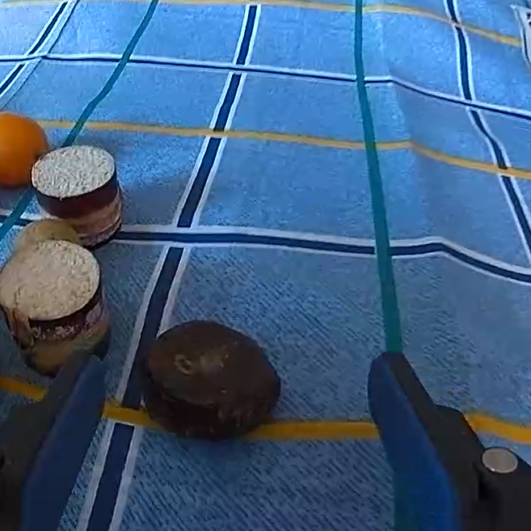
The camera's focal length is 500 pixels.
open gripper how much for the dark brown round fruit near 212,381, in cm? approximately 3.6 cm
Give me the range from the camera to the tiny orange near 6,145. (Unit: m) approximately 0.207 m
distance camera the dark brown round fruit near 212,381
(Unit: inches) approximately 4.9 in
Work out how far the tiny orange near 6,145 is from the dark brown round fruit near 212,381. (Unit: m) approximately 0.150 m
